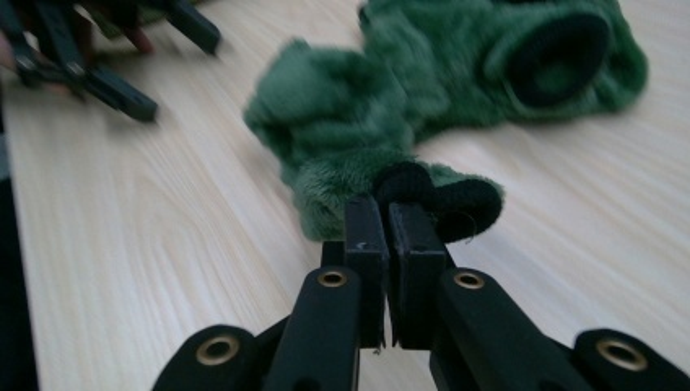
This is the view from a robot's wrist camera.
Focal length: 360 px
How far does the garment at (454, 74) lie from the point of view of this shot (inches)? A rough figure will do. In this image, the depth of the garment at (454, 74) is roughly 8 in.
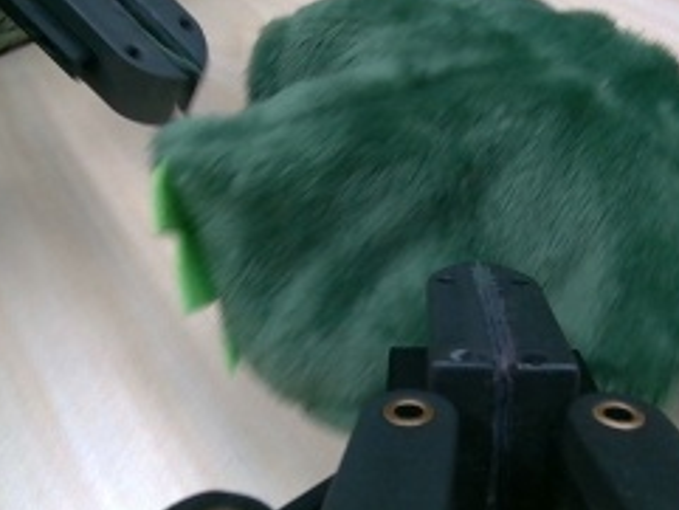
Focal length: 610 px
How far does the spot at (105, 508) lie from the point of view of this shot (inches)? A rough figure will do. In this image, the depth of the spot at (105, 508) is roughly 7 in.
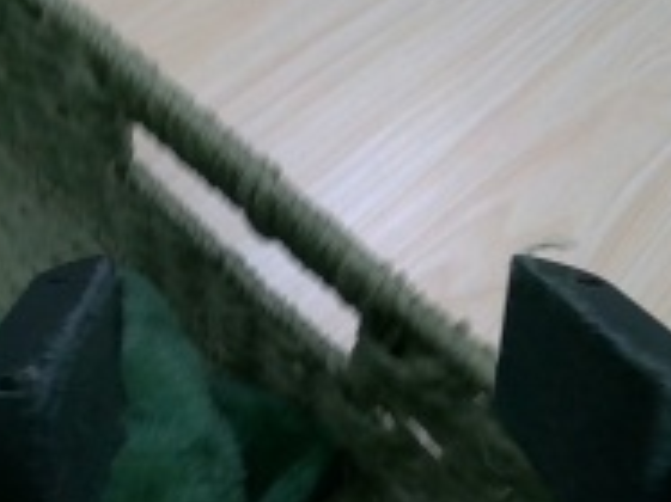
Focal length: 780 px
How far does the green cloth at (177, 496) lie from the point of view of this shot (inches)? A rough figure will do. In this image, the depth of the green cloth at (177, 496) is roughly 7 in.
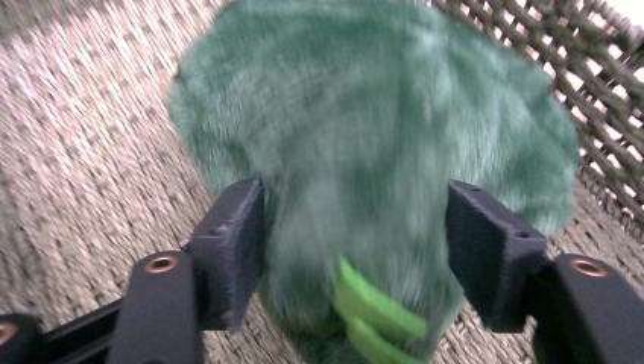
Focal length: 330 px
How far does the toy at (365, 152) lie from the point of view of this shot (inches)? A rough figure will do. In this image, the depth of the toy at (365, 152) is roughly 5 in.
